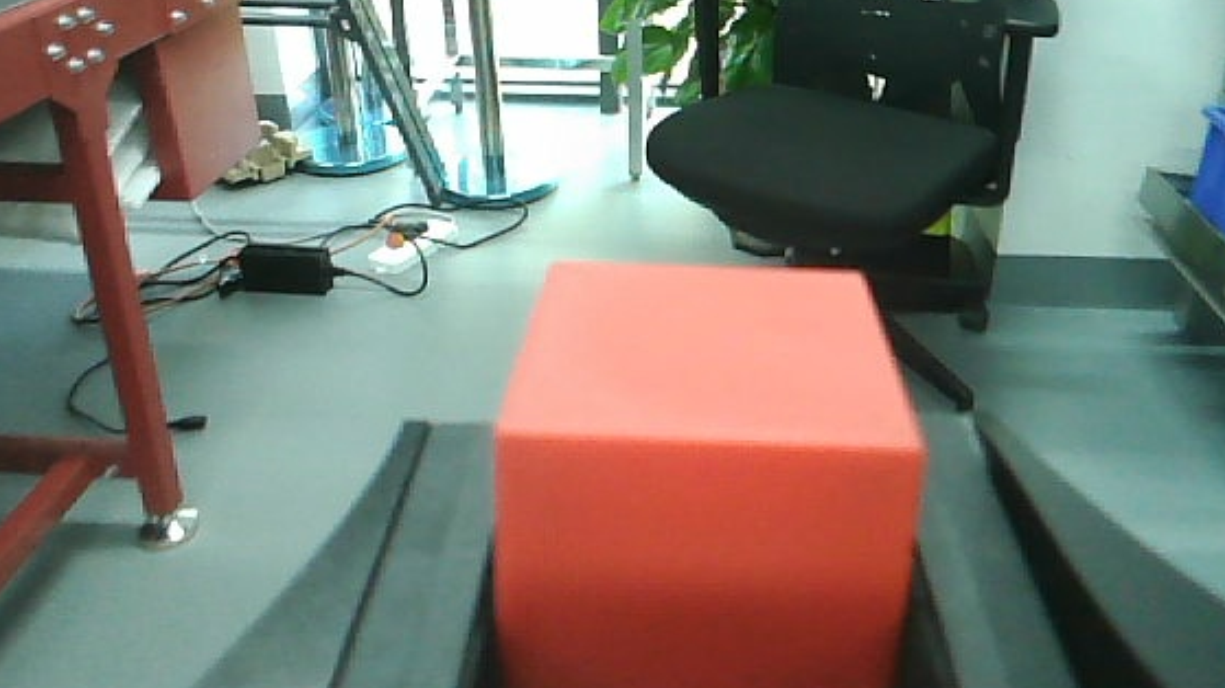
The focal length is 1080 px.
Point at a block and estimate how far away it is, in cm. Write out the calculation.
Pixel: (711, 459)
Opposite edges: (498, 509), (917, 509)
Size in pixels = 917 - 498 = 419 px
Physical size ~ 3.0 cm
Depth = focal length * physical size / size in pixels = 1080 * 3.0 / 419 = 7.7 cm
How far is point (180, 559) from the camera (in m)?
1.475
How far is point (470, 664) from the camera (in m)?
0.072
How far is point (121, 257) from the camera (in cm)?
135.9
